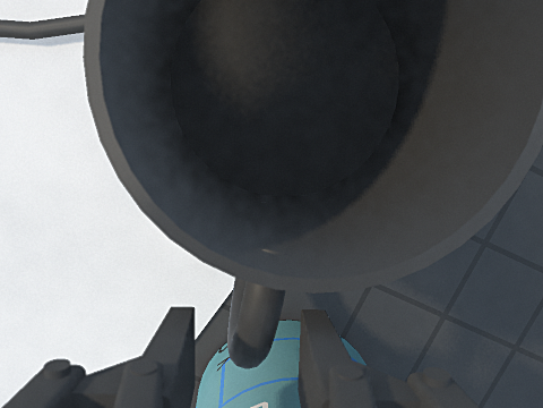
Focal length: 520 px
Between the point at (422, 25) and the point at (144, 332), the one that lies farther from the camera is the point at (144, 332).
In this image, the depth of the mug seen at (320, 132) is roughly 20 centimeters.
In this photo, of the point at (140, 56) and the point at (531, 375), the more distant one is the point at (531, 375).
Measured from the camera, the closer of the point at (501, 252) and the point at (339, 231) is the point at (339, 231).
The z-distance from the camera to the point at (103, 282) is 21 centimeters.
